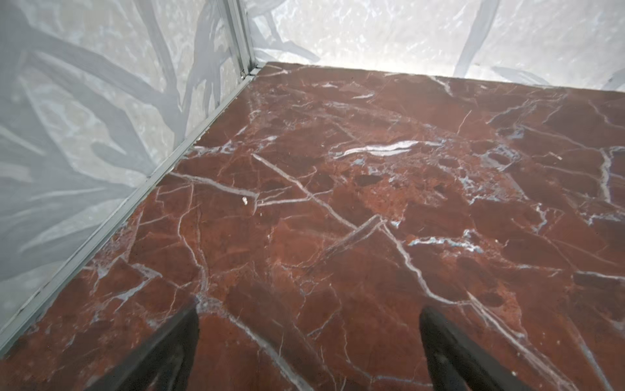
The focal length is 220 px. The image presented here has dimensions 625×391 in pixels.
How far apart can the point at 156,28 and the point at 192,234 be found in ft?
0.87

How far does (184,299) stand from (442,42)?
464 millimetres

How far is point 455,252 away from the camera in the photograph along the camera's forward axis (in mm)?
172

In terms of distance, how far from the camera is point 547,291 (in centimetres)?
15.2

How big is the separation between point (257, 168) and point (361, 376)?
18.8 centimetres

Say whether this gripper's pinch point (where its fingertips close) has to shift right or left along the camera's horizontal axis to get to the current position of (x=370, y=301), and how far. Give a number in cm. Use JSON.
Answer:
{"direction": "right", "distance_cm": 4.2}

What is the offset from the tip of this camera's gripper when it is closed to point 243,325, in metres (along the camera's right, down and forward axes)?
(-0.044, 0.031, 0.052)

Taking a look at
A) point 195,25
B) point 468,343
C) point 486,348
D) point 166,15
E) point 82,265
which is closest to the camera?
point 468,343

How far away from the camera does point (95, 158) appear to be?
0.794ft

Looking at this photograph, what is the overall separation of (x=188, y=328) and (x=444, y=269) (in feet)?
0.55

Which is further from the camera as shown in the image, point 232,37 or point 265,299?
point 232,37

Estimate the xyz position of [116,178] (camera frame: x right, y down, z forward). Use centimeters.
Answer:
(-23.7, -1.9, 26.5)

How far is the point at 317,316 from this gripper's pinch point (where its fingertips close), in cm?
6.0

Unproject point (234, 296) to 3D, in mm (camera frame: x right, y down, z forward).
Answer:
(-55, 68, 158)

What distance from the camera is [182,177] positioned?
23.3cm

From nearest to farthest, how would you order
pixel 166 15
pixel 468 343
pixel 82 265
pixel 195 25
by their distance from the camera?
1. pixel 468 343
2. pixel 82 265
3. pixel 166 15
4. pixel 195 25

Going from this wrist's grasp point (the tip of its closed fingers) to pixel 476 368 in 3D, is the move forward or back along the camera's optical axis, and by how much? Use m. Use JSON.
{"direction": "back", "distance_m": 0.031}

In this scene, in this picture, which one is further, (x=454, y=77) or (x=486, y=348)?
(x=454, y=77)

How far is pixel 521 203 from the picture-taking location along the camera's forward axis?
19.6 cm

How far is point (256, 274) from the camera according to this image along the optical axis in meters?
0.17

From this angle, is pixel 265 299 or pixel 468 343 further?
pixel 265 299

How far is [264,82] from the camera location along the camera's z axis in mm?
356

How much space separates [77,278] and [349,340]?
21.0 centimetres

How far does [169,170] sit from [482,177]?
1.067ft

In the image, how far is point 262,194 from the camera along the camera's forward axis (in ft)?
0.70

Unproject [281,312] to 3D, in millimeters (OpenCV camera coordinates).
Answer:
(-20, 75, 151)

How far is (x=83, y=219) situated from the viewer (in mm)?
240
